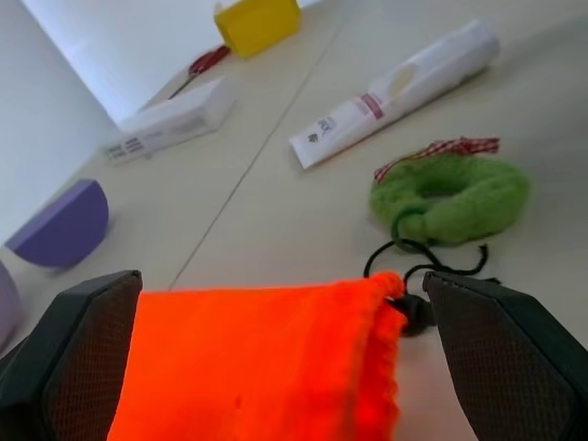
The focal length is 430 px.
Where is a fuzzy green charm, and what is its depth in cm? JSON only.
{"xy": [441, 184], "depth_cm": 21.8}
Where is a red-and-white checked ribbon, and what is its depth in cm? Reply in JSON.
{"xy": [465, 146], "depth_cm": 21.1}
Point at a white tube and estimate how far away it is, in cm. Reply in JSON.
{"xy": [460, 55], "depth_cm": 29.0}
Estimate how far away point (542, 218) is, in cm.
18.4
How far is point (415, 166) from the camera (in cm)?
22.1
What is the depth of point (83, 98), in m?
0.926
